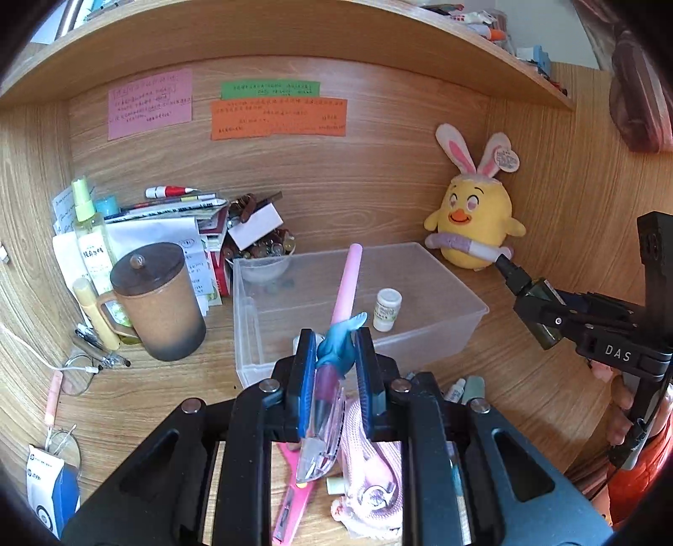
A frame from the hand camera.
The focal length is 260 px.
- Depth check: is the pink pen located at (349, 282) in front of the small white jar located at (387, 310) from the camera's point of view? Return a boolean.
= True
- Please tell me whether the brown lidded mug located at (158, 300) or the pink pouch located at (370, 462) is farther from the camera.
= brown lidded mug
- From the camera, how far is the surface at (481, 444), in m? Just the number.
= 0.046
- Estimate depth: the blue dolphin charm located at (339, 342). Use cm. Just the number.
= 11.3
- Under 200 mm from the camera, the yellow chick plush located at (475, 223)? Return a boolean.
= False
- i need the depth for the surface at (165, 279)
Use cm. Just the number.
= 20.0
